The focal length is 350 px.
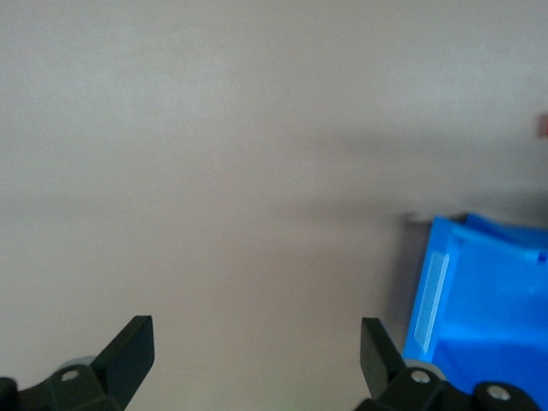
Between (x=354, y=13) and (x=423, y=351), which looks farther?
(x=423, y=351)

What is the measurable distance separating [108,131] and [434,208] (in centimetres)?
47.6

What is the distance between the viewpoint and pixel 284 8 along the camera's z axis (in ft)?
1.47

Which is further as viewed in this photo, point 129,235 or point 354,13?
point 129,235

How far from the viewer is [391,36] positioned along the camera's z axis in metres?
0.46

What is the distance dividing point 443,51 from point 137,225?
0.49 m

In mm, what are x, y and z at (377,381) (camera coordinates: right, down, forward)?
(36, 62, 123)

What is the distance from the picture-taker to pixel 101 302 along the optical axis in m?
0.55

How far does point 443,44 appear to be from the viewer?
1.507 ft

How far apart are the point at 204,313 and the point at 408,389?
1.635 ft

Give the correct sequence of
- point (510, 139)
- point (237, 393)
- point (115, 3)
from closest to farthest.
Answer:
point (115, 3) → point (510, 139) → point (237, 393)

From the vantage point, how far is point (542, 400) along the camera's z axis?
1.565 ft

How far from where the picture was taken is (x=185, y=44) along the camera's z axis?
1.501 feet

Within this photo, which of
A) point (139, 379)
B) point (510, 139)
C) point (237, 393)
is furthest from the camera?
point (237, 393)

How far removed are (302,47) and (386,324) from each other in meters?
0.44

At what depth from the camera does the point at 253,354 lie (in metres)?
0.58

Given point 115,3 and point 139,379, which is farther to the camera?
point 115,3

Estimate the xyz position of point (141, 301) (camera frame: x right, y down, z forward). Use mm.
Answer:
(-206, 150, 553)

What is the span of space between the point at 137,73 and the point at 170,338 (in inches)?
15.87

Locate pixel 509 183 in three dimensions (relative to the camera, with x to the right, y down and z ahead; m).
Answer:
(0.344, -0.032, 0.507)

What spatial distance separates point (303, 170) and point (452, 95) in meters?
0.23

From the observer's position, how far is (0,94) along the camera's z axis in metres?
0.47

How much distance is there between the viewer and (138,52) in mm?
460
